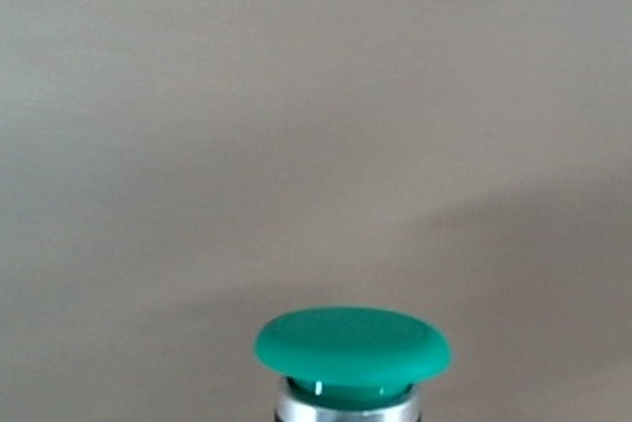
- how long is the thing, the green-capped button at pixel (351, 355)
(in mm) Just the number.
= 37
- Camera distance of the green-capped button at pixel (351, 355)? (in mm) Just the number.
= 139
